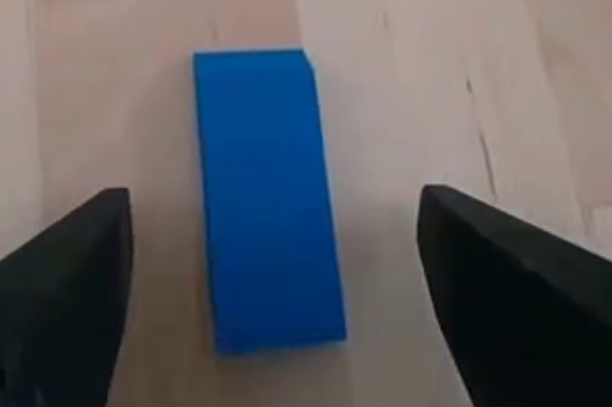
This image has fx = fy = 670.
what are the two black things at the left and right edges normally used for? They're normally used for gripping and holding objects.
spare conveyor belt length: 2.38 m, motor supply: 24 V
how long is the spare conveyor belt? 2.38 m
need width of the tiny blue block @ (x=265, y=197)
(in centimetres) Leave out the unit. 2.2
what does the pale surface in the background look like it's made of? It looks like it's made of light wood.
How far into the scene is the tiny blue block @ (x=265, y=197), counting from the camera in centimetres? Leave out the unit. 11.3
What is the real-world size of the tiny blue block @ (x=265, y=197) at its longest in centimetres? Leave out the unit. 5.1
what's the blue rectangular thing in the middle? It looks like a plain blue block.
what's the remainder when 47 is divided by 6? The remainder is 5.
